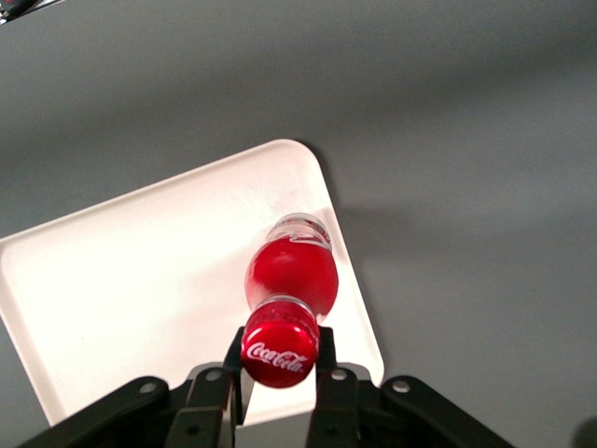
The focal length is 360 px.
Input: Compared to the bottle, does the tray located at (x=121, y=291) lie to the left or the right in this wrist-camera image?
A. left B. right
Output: A
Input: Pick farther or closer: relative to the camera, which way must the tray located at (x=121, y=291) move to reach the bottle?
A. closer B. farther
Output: A
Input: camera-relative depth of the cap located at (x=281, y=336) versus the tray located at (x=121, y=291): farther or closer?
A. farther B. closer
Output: B
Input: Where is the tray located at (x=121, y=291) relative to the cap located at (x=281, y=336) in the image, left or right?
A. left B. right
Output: A
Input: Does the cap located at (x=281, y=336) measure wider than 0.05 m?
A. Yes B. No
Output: B
